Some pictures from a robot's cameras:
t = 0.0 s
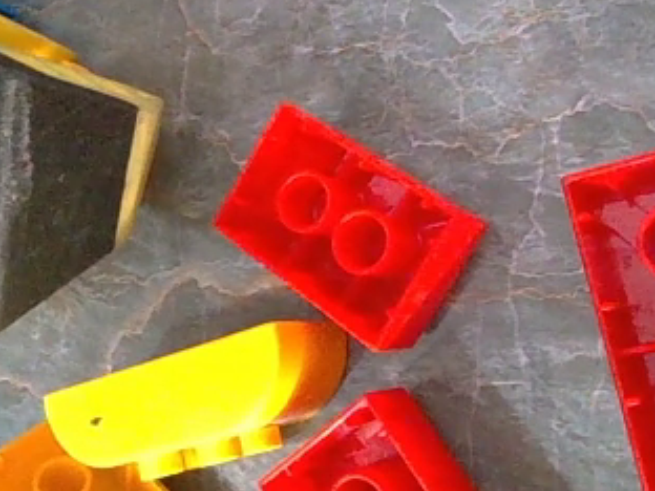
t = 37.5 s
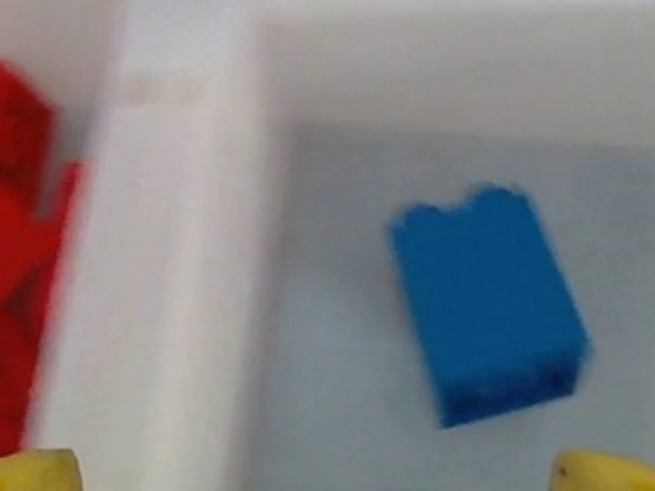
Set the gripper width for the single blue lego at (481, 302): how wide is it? 33 millimeters
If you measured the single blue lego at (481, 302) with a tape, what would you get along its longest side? 49 millimeters
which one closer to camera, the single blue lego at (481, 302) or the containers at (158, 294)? the containers
